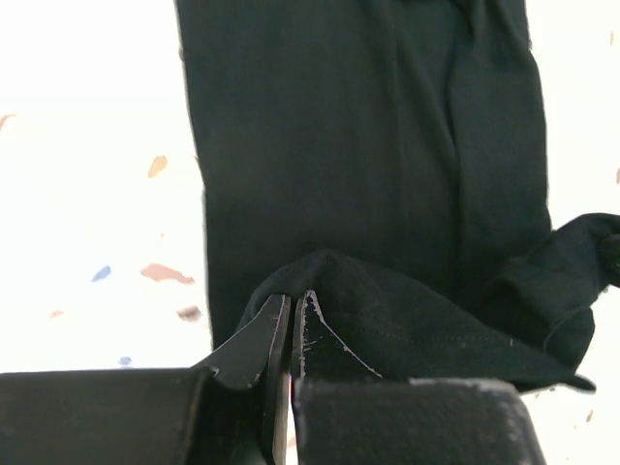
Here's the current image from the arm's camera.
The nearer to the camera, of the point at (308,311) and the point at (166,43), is the point at (308,311).
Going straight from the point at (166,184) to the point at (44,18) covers 10.1 centimeters.
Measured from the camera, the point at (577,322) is 21.7 centimeters away.
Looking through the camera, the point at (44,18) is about 19.1 centimeters away.
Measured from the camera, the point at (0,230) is 18.7 centimeters away.
